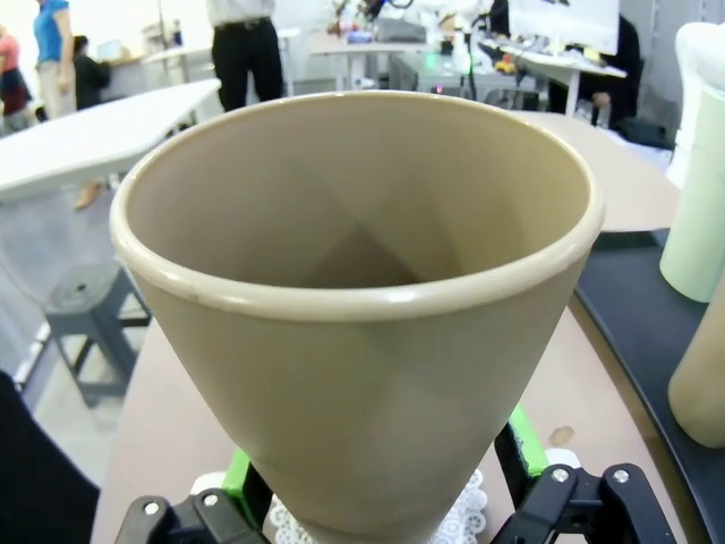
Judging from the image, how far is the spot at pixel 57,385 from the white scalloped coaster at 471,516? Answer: roughly 156.4 centimeters
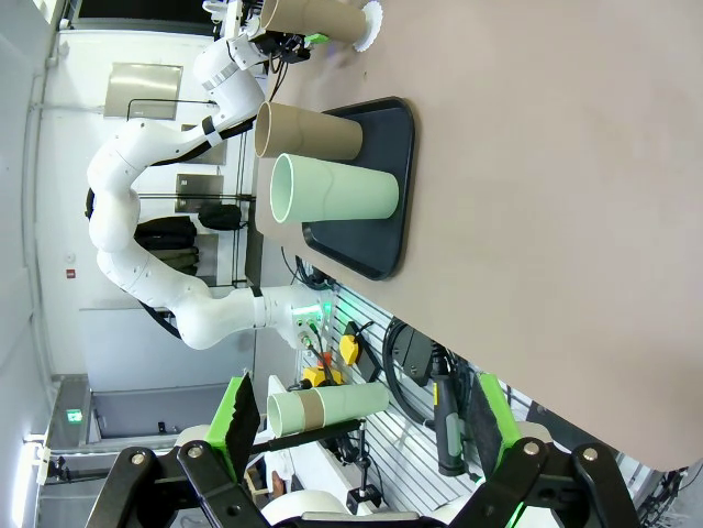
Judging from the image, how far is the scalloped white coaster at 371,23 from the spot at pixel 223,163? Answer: roughly 396.7 centimeters
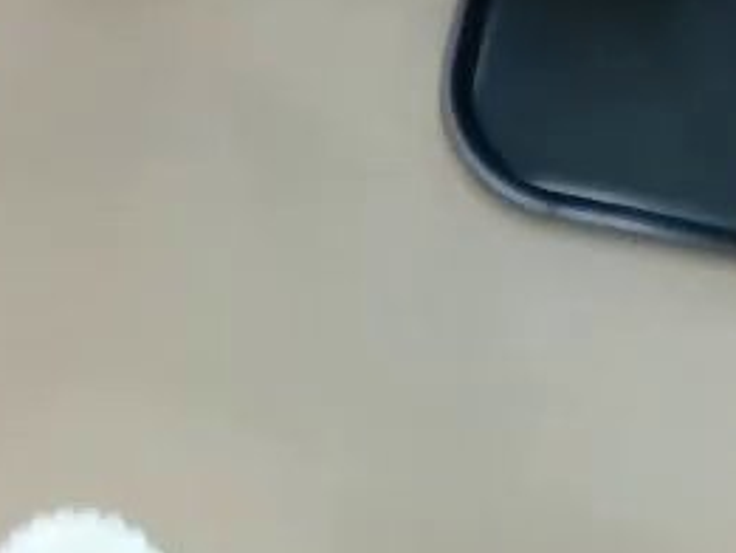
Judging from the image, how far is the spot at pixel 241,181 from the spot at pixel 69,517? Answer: roughly 16.7 centimeters
